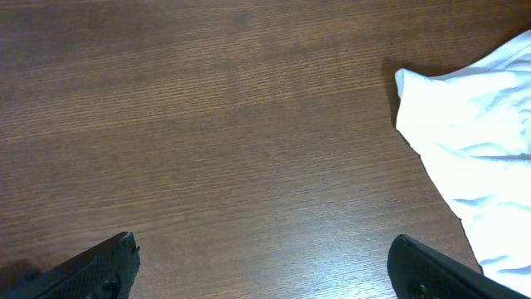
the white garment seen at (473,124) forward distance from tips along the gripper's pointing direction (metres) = 0.19
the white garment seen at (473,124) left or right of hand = right
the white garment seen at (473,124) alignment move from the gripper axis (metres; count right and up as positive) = [0.22, -0.02]
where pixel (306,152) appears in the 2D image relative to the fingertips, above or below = above
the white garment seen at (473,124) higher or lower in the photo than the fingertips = higher
